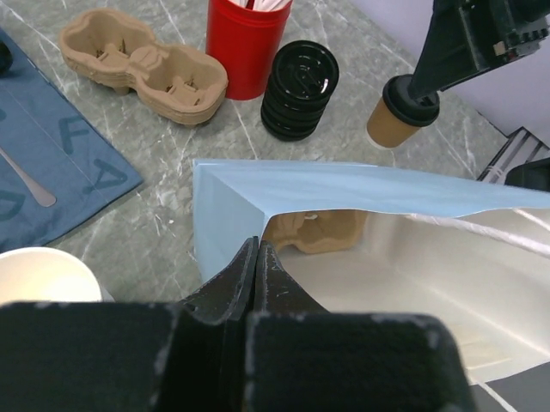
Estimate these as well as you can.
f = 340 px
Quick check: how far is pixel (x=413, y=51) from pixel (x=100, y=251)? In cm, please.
71.3 cm
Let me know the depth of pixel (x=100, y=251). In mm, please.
387 mm
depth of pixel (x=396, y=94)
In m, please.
0.467 m
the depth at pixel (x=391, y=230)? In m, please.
0.325 m
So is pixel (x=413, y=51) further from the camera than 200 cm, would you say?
nope
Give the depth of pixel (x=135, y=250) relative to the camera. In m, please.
0.398 m
